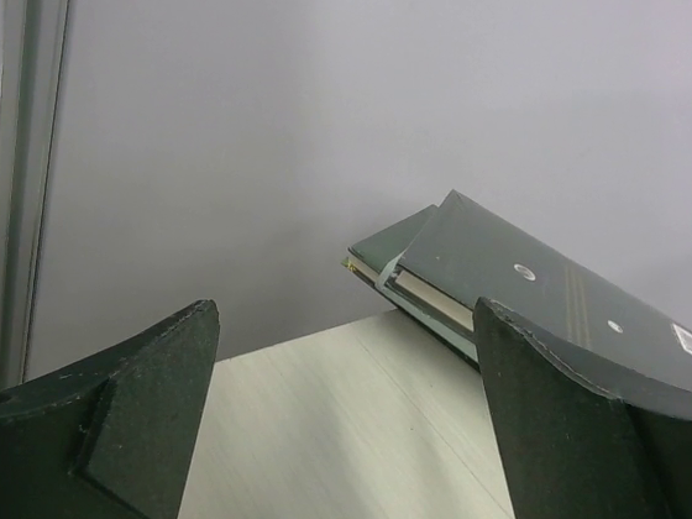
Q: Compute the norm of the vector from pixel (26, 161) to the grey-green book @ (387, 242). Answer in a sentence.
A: Pixel (26, 161) and the grey-green book @ (387, 242) are 0.263m apart.
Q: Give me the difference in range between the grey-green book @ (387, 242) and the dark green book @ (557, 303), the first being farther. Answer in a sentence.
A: The grey-green book @ (387, 242) is farther from the camera than the dark green book @ (557, 303) by 0.056m.
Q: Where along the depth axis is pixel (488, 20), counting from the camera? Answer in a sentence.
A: The estimated depth of pixel (488, 20) from the camera is 0.355m.
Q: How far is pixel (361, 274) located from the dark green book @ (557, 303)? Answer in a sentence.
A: The 3D distance between pixel (361, 274) and the dark green book @ (557, 303) comes to 0.114m.
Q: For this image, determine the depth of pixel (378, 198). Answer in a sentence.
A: In this image, the depth of pixel (378, 198) is roughly 0.432m.
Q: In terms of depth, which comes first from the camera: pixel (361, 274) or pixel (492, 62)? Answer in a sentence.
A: Between pixel (361, 274) and pixel (492, 62), the one closer to the camera is pixel (361, 274).
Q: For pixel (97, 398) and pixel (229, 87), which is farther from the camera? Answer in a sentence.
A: Given pixel (97, 398) and pixel (229, 87), the farther one from the lens is pixel (229, 87).
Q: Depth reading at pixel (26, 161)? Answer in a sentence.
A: Pixel (26, 161) is at a depth of 0.338m.
